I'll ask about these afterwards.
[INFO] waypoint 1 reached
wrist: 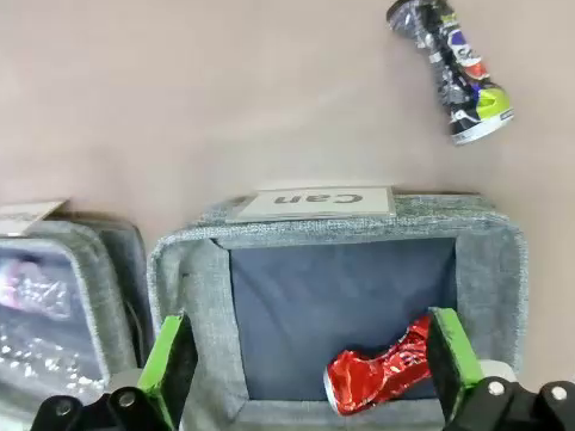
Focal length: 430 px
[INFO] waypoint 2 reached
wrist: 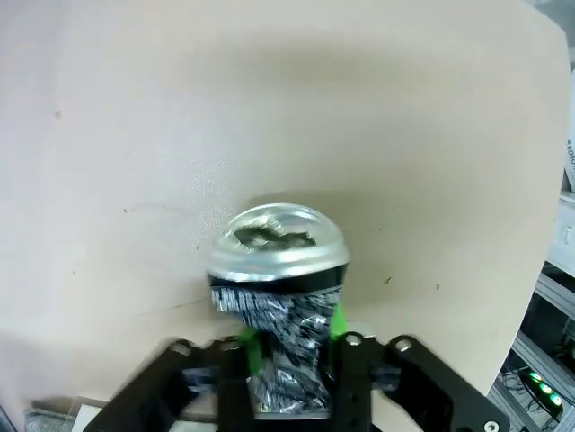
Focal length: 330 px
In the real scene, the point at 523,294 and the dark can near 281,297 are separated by 7.8 inches, point to point.
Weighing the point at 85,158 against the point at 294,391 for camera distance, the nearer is the point at 294,391.
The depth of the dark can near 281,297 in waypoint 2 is 4.3 inches.
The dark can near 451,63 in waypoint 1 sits 11.9 inches from the camera.
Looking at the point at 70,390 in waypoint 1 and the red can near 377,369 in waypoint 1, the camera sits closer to the red can near 377,369 in waypoint 1.
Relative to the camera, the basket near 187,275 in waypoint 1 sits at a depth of 15.0 inches.
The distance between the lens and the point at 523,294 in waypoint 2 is 7.6 inches.
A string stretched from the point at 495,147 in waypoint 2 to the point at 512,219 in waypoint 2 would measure 1.9 inches.
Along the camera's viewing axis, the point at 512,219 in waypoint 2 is 6.8 inches out.
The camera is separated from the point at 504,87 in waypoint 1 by 13.1 inches.
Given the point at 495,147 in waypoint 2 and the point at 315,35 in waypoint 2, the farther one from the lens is the point at 495,147 in waypoint 2.
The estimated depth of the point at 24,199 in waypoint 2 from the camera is 5.7 inches.
